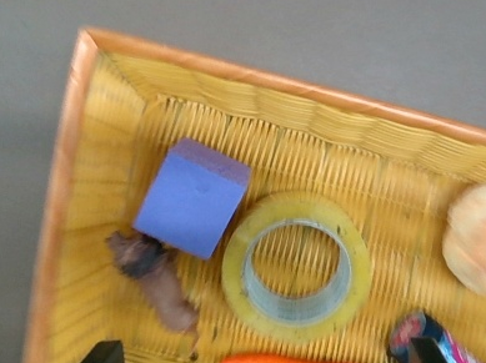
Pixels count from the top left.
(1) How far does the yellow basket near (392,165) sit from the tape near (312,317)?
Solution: 13.8 centimeters.
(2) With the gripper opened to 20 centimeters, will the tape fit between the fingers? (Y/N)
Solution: Y.
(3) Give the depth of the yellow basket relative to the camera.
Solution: 39.7 centimeters.
